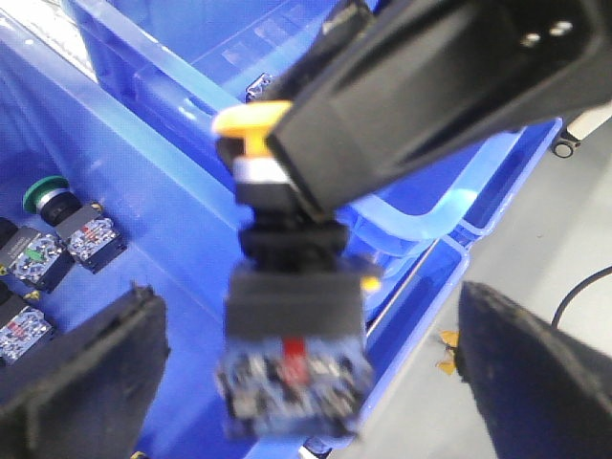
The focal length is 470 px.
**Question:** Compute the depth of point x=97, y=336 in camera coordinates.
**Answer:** about 3.4 inches

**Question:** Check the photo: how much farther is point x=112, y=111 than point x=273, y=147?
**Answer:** about 4.8 inches

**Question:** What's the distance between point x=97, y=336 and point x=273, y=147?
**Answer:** about 2.8 inches

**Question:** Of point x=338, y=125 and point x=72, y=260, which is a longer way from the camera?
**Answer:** point x=72, y=260

